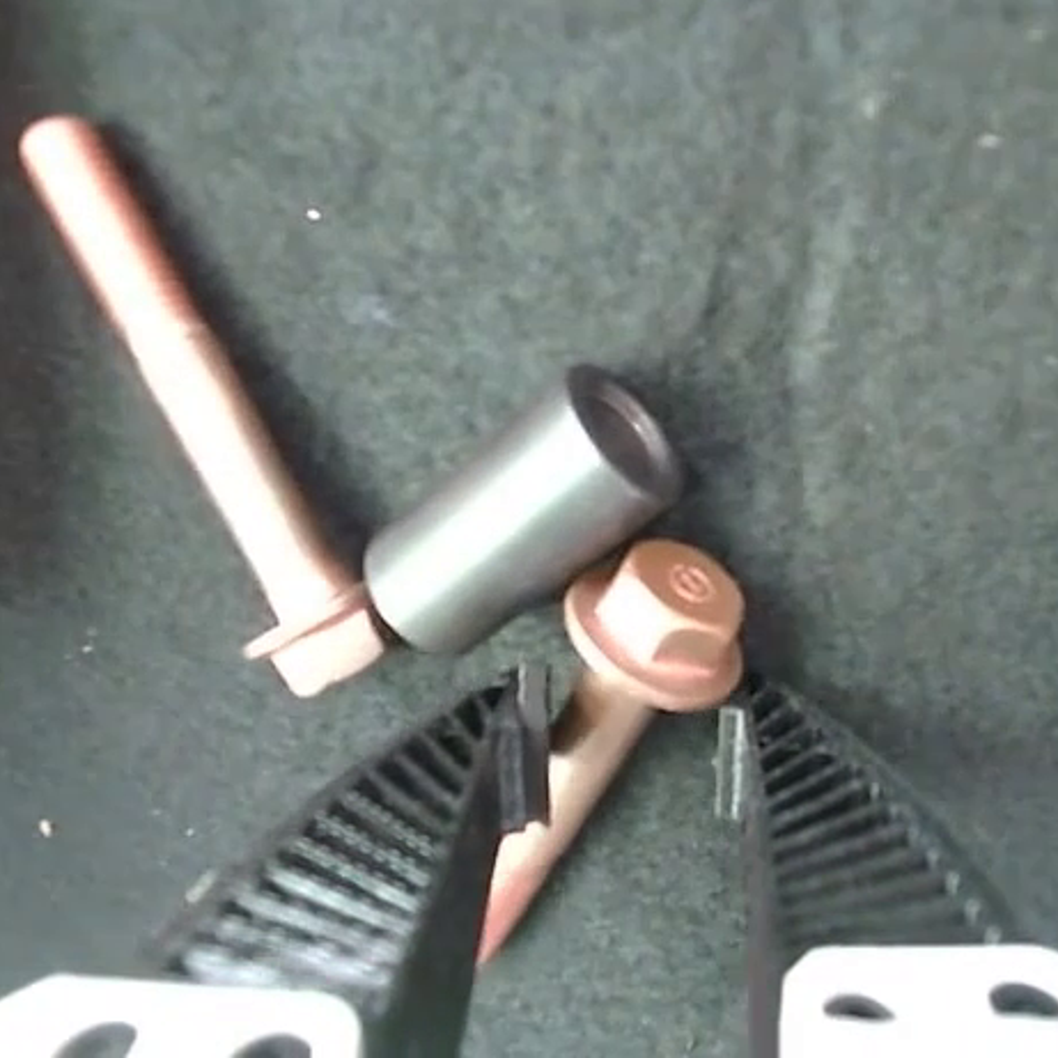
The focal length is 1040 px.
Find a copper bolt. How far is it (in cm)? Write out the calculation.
Pixel: (327, 639)
Opposite edges: (76, 120), (332, 682)
Apparent size = √((332 - 76)² + (682 - 120)²) = 618 px
Actual size ≈ 7.5 cm
Distance from the camera = focal length · actual size / apparent size = 1040 · 7.5 / 618 = 12.6 cm
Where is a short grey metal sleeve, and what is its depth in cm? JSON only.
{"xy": [551, 494], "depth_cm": 11.1}
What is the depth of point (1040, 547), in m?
0.105
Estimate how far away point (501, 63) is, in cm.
10.7
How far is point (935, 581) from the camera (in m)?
0.111
